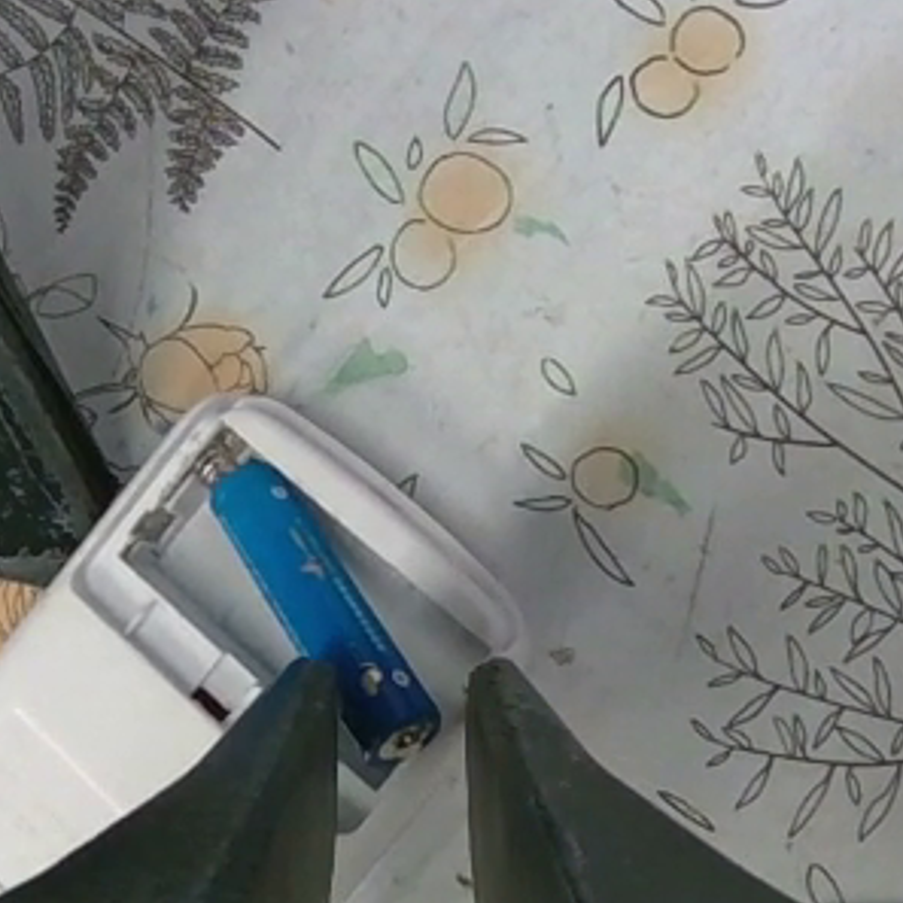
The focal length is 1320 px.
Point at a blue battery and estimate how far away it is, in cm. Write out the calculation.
Pixel: (272, 527)
Edge pixels: (244, 464), (406, 753)
Size in pixels = √((406 − 244)² + (753 − 464)²) = 331 px
Physical size ≈ 4.1 cm
Depth = focal length × physical size ÷ size in pixels = 1320 × 4.1 ÷ 331 = 16.4 cm
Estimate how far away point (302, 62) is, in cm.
18.5
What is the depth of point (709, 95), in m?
0.170
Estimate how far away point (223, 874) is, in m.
0.086
